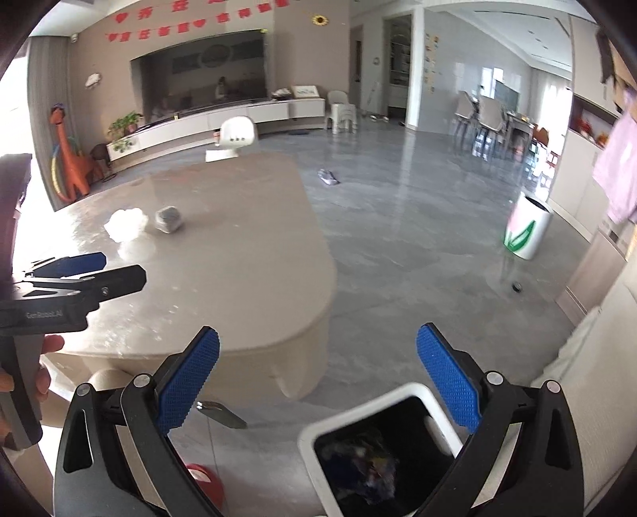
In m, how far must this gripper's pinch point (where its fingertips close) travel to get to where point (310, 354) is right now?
0.242

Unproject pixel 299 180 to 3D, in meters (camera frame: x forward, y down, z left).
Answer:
(0.554, -0.191, 0.044)

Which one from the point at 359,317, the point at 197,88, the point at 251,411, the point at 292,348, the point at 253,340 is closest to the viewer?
the point at 253,340

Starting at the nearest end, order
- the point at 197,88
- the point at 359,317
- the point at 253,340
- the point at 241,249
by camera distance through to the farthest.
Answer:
the point at 253,340 → the point at 241,249 → the point at 359,317 → the point at 197,88

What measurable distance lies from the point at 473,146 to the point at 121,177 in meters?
4.870

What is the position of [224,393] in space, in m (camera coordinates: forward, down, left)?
(0.330, 0.212, 0.151)

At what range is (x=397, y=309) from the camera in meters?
0.782

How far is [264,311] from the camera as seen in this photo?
0.896 ft

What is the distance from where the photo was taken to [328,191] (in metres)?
1.454

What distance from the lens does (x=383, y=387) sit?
1.905ft

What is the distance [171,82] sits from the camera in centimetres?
185.0

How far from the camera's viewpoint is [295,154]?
204.8 cm

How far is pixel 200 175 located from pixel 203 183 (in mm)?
76

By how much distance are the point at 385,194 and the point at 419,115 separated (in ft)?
9.135

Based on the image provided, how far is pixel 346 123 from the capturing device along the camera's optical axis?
2.731 meters

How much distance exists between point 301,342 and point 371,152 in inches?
88.63

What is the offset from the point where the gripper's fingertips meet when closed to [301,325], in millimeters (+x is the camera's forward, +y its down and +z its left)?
(132, 33, 20)

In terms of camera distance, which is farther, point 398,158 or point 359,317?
point 398,158

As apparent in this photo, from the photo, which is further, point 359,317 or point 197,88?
point 197,88

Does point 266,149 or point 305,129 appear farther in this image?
point 305,129

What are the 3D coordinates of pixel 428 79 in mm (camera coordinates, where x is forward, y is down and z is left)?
(2715, -2812, -1695)

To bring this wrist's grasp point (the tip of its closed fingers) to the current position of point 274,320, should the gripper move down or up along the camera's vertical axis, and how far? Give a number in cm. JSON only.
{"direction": "down", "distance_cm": 2.9}

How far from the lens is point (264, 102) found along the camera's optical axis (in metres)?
2.329

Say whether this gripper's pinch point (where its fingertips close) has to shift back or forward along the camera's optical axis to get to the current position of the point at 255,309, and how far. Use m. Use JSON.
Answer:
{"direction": "forward", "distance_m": 0.146}

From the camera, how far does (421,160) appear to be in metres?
2.056

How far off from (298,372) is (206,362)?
28.4 cm

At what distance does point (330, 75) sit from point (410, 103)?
1.512 meters
